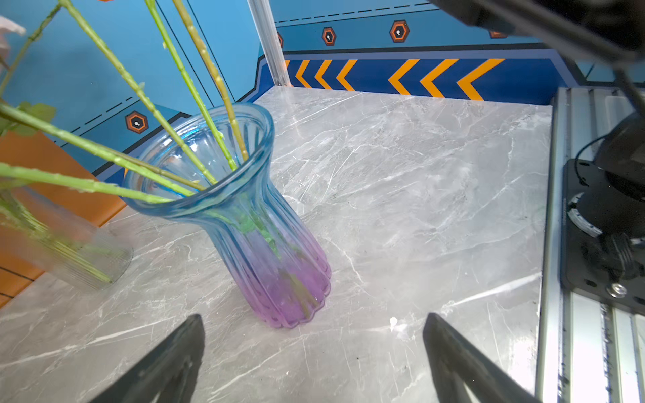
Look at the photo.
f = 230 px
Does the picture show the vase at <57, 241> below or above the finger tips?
The vase at <57, 241> appears above the finger tips in the picture.

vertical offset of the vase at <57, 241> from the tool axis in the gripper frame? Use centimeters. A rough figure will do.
The gripper should go 11 centimeters down.

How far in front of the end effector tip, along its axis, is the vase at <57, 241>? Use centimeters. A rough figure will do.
Still 21 centimeters.

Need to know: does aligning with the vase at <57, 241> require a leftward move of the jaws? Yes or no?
Yes

